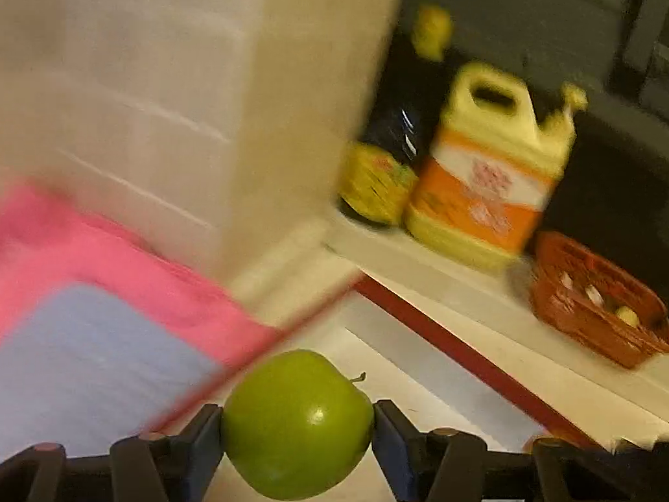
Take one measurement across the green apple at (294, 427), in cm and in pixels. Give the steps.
Real size ≈ 4.2 cm
Edges: (241, 380), (348, 475)
Size in pixels = √((348 − 241)² + (475 − 380)²) = 143 px
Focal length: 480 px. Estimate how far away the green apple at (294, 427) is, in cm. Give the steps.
Distance = focal length × real size / size in pixels = 480 × 4.2 / 143 = 14.1 cm
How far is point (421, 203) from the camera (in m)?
0.551
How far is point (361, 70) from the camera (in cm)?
45.1
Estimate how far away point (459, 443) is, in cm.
9.6
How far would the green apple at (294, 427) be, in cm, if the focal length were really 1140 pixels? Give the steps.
Distance = focal length × real size / size in pixels = 1140 × 4.2 / 143 = 33.5 cm
